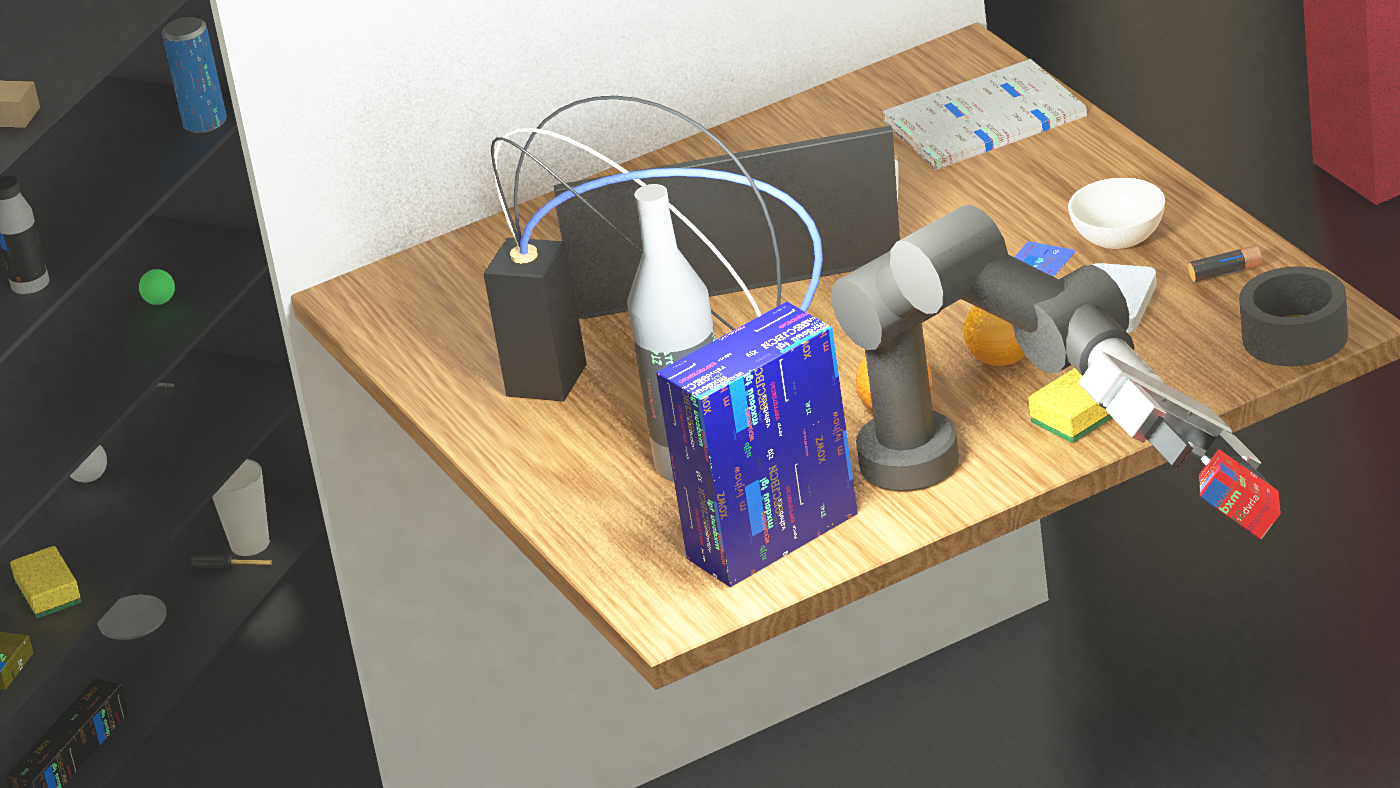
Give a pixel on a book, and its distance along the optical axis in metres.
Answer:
(984,114), 4.606 metres

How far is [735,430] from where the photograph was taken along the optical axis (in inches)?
154.25

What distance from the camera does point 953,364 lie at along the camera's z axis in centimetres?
424.6

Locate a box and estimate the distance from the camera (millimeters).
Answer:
(758, 443), 3943 millimeters

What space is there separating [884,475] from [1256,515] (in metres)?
0.52

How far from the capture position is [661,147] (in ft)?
15.29

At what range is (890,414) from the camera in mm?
4056

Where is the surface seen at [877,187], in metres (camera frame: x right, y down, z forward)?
(0.175, -0.203, 4.304)

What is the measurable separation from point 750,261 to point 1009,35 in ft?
6.85

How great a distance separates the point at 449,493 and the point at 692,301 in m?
0.76

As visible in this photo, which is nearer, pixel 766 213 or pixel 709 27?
pixel 766 213

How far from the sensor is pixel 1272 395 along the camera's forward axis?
4.14 meters

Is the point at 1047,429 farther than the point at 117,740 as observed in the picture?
No

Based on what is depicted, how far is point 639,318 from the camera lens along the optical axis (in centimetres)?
404.7

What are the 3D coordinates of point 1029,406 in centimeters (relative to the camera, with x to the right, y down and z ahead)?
(31.2, 1.2, 413.7)

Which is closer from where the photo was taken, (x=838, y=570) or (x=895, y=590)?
(x=838, y=570)

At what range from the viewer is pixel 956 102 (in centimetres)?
463.4

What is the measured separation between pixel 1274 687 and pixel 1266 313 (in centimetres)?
98.9

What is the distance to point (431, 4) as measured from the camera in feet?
14.56
